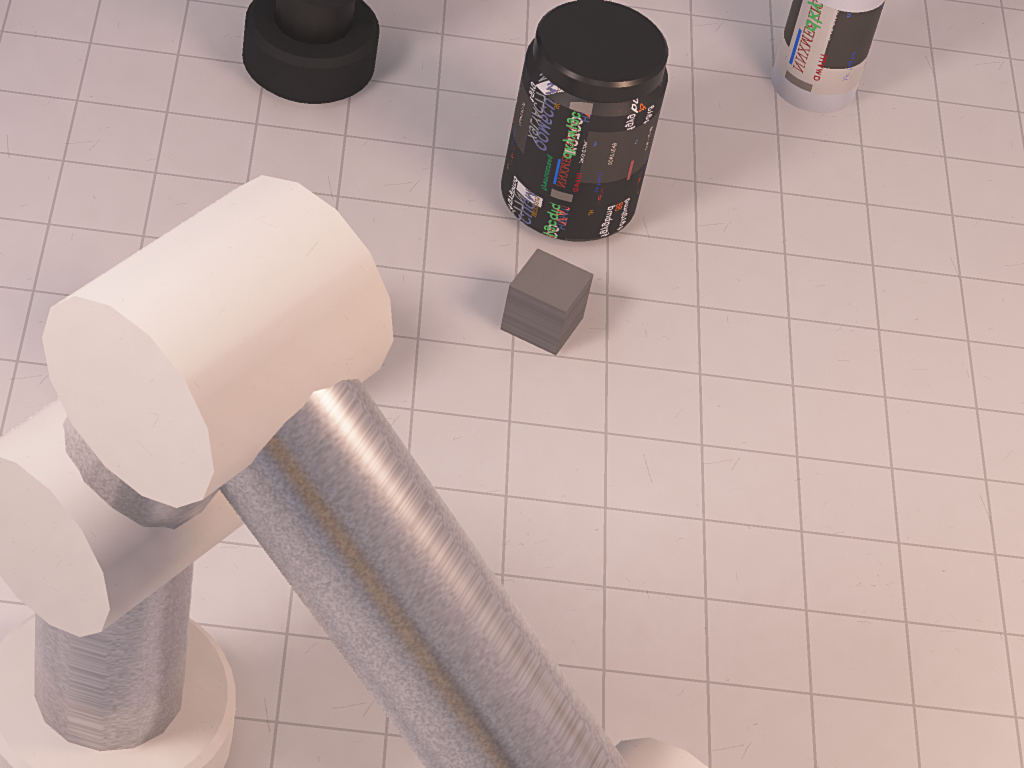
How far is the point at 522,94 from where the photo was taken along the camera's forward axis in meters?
1.39

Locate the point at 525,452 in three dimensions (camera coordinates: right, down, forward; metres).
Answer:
(0.007, 0.036, 1.326)

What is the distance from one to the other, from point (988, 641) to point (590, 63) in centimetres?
37.3

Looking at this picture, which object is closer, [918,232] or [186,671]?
[186,671]

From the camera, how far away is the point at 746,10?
5.275 ft

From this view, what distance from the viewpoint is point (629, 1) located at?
5.238ft

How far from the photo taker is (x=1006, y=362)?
1.43 m

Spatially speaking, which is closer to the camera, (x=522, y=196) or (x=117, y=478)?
(x=117, y=478)

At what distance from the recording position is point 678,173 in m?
1.49

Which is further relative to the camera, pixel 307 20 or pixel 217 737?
pixel 307 20

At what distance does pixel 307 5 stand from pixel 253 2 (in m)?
0.06

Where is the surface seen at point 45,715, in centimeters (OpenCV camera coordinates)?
(-20.9, 14.8, 112.3)

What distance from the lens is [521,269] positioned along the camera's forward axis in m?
1.37

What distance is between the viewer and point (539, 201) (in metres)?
1.42

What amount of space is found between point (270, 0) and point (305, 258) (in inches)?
24.15

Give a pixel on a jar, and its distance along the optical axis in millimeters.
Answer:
[585, 120], 1365 millimeters

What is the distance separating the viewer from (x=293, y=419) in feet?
2.99

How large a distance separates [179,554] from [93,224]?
419mm
